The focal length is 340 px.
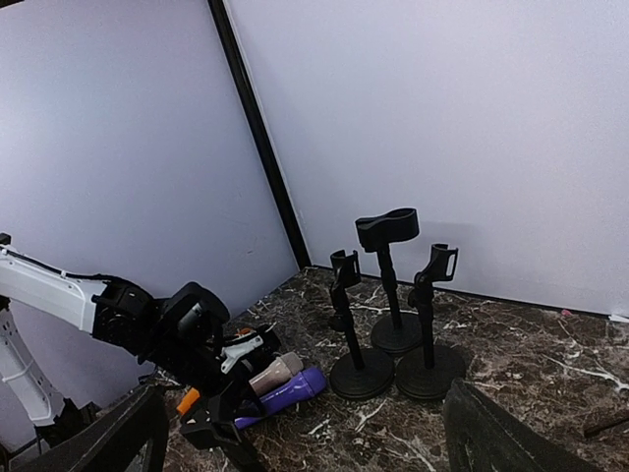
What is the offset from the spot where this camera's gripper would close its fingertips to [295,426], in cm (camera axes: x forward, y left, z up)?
(37.8, 1.6, -24.5)

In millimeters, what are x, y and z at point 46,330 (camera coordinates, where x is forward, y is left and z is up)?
(566, 566, -206)

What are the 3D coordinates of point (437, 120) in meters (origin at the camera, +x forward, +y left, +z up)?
(0.544, -0.235, 0.206)

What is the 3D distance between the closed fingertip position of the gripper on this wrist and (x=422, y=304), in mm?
371

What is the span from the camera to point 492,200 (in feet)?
1.752

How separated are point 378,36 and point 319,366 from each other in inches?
24.32

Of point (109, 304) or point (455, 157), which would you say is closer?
point (109, 304)

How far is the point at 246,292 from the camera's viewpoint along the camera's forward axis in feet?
3.034

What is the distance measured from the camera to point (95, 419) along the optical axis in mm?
574

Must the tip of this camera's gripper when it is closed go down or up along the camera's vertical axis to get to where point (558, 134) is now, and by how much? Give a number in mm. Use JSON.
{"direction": "up", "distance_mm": 209}

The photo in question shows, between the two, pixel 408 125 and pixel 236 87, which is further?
pixel 236 87

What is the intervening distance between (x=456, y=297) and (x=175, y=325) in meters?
0.534

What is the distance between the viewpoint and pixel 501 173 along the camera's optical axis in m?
0.501

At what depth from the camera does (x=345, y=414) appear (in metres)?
0.466

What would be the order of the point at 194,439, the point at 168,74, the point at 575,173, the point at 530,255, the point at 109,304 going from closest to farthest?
the point at 194,439 < the point at 109,304 < the point at 575,173 < the point at 530,255 < the point at 168,74

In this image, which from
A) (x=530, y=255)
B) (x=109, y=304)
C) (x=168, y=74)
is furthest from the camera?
(x=168, y=74)

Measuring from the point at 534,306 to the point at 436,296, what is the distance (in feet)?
0.681

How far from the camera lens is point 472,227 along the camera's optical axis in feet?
1.934

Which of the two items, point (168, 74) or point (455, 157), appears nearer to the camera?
point (455, 157)

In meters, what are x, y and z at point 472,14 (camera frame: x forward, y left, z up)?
(0.404, -0.261, 0.348)

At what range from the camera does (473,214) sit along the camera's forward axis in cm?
57.7

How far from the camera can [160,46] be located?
69.6cm

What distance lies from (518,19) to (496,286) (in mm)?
490

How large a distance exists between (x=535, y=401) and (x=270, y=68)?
0.874 m

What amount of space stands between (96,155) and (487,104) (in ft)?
2.553

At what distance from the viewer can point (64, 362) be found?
0.591m

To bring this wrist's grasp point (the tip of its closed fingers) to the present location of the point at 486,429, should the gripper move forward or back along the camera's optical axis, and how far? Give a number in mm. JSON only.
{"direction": "back", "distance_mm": 25}
